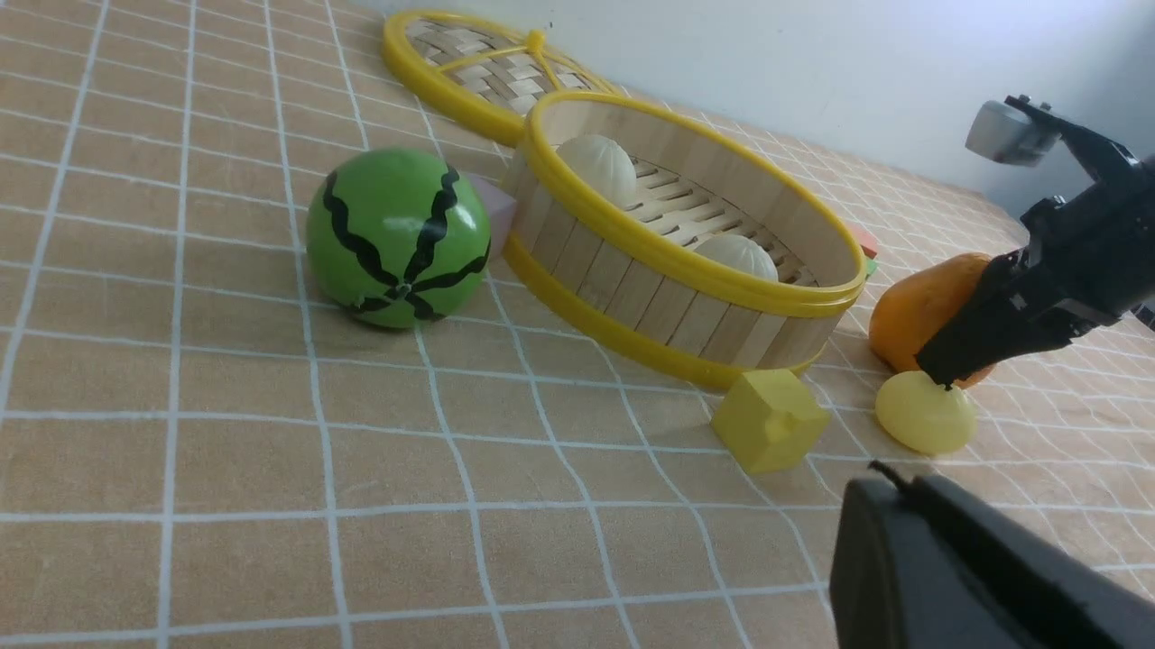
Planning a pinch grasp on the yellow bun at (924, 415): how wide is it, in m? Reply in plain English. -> From the image, the width of the yellow bun at (924, 415) is estimated at 0.039 metres.
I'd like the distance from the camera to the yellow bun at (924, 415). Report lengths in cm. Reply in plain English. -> Seen from the camera, the yellow bun at (924, 415) lies at a depth of 44.5 centimetres.
